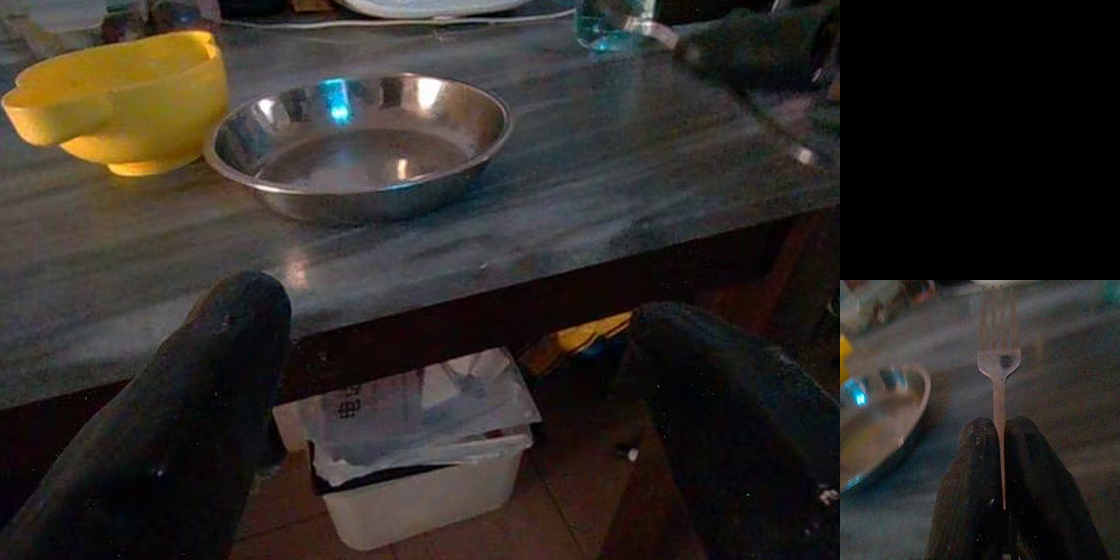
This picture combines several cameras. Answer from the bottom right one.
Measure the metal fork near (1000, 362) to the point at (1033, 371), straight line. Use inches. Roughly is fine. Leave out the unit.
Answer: 4
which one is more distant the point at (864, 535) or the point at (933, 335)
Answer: point at (933, 335)
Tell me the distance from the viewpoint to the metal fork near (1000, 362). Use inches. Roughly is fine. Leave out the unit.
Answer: 5
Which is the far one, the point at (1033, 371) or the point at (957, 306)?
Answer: point at (957, 306)
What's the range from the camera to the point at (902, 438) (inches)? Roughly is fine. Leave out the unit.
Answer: 7
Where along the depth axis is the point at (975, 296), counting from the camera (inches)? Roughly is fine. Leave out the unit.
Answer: 16
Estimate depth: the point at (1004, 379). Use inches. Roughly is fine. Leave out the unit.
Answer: 5
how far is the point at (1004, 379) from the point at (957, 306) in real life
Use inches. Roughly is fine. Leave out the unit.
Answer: 14
